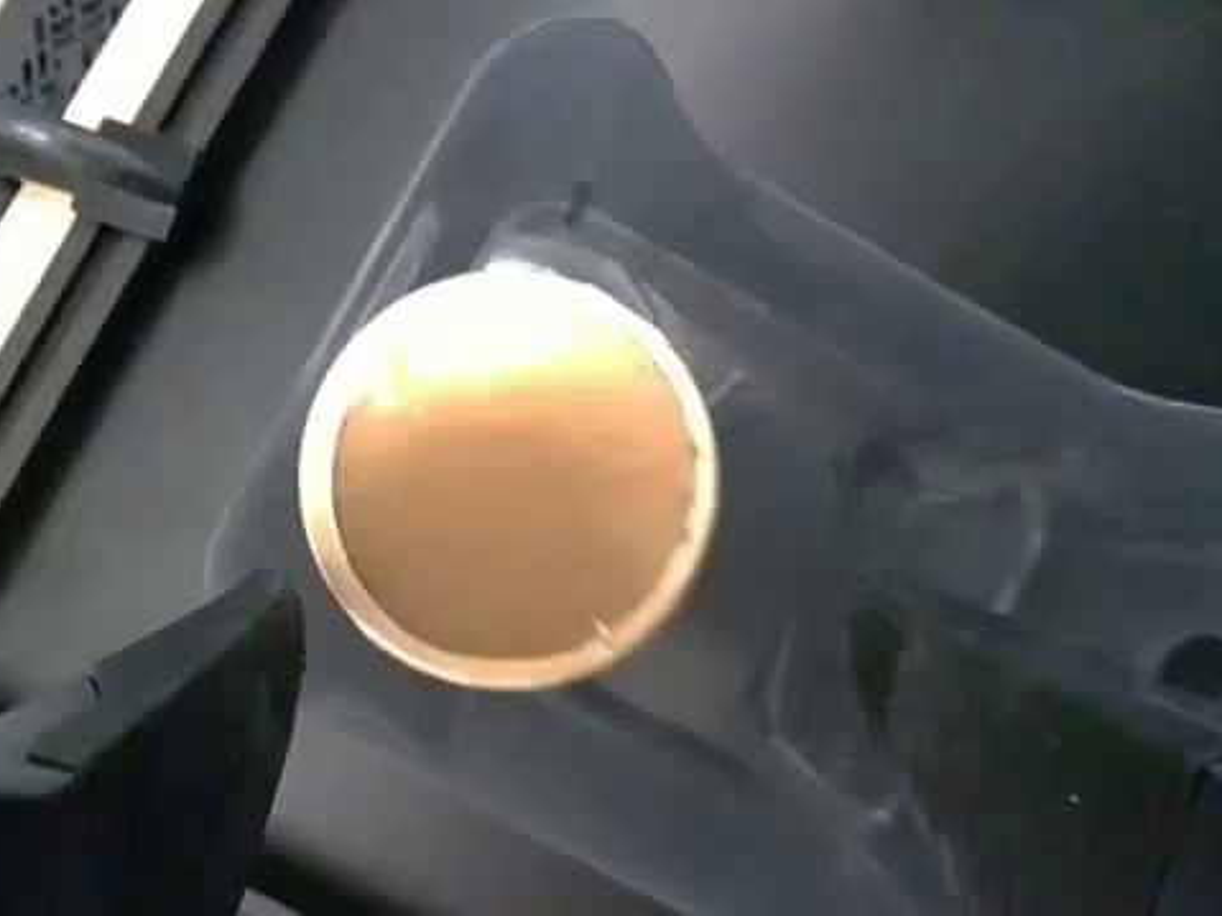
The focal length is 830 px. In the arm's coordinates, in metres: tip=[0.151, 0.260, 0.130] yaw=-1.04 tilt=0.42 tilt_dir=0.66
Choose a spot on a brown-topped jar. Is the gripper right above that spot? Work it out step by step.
Brown-topped jar: at (511, 478)
Spot straight below the gripper: (572, 603)
Gap right in the picture ≈ -0.008 m
Gap up in the picture ≈ 0.018 m
Picture right, in the arm's axes = (cos(yaw), sin(yaw)) = (cos(-1.04), sin(-1.04)) = (0.506, -0.862)
Picture up, in the arm's axes = (-sin(yaw), cos(yaw)) = (0.862, 0.506)
Move = gap right × picture right + gap up × picture up = -0.008 × (0.506, -0.862) + 0.018 × (0.862, 0.506) = (0.011, 0.016) m
Target = tip + move = (0.151, 0.260) + (0.011, 0.016) = (0.162, 0.276) m
Length of the move = √(0.011² + 0.016²) = 0.019 m
Lined up (within 0.02 m)? 0.019 < 0.02, so yes
